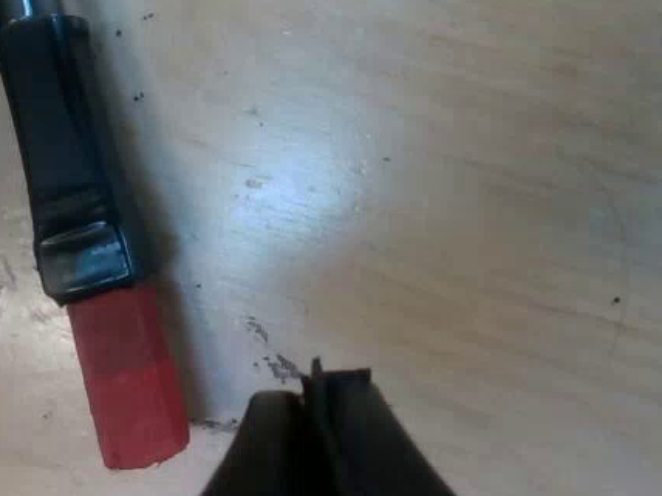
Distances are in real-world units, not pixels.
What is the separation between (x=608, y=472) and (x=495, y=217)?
0.242 feet

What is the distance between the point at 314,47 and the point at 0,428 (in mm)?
140

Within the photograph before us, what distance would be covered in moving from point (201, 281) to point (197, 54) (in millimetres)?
62

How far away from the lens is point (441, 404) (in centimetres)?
25.6

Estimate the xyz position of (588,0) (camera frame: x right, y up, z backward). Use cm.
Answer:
(6.5, 6.2, -24.3)

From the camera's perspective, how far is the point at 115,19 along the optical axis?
0.839ft

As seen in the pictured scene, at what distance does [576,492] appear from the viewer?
25.4 cm

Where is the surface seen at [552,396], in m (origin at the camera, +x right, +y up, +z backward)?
(0.059, -0.039, -0.253)

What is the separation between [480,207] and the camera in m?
0.25

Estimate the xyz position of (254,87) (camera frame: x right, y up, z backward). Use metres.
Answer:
(-0.021, 0.043, -0.254)

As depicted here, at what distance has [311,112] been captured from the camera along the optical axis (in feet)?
0.83

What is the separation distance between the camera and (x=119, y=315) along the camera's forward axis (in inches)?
9.22

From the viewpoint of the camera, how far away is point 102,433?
23.7cm

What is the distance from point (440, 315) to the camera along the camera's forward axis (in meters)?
0.25

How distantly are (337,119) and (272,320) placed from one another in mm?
57

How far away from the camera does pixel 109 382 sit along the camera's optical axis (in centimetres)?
23.6

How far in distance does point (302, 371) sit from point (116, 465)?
0.06 m

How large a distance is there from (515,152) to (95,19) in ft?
0.39
